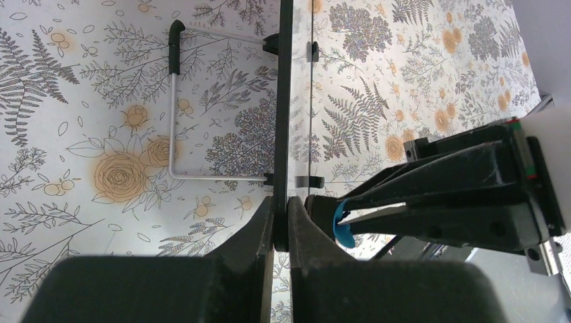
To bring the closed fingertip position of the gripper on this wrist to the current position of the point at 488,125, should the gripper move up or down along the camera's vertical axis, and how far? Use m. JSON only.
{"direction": "up", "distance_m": 0.040}

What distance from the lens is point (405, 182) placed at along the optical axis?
174mm

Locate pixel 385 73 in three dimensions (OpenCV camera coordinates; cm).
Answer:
(15.5, -14.2, 45.0)

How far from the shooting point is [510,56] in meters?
0.706

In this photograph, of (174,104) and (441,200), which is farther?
(174,104)

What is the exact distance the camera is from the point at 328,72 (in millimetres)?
388

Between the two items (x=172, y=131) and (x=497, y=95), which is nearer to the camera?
(x=172, y=131)

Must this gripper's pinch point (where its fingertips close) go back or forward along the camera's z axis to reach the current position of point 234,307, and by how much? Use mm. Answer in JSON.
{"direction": "back", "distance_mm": 101}

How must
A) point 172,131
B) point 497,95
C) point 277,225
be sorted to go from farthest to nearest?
point 497,95, point 172,131, point 277,225

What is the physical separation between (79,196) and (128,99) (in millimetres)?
92

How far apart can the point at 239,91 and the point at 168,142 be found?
95mm

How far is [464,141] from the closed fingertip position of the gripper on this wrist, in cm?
11.1

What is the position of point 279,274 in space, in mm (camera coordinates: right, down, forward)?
(-8, 122, 319)

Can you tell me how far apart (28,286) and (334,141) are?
32.7cm

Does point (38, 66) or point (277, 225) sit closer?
point (277, 225)

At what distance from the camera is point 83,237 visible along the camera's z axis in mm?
232

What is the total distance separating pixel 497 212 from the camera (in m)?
0.139

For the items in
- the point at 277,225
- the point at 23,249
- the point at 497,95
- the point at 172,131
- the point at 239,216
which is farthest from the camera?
the point at 497,95

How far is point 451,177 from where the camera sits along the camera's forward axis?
15.5 centimetres

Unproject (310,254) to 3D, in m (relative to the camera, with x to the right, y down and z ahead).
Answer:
(0.007, 0.024, 0.078)

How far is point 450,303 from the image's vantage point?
1.23 inches

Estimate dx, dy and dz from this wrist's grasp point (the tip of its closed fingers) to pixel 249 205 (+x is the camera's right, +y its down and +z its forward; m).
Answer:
(-0.037, 0.025, 0.160)

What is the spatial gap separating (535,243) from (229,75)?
0.939 ft

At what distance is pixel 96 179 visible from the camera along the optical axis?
241 mm

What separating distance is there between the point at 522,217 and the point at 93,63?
32.1 centimetres

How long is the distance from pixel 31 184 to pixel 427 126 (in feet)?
1.703

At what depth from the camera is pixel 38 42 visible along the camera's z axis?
0.760ft
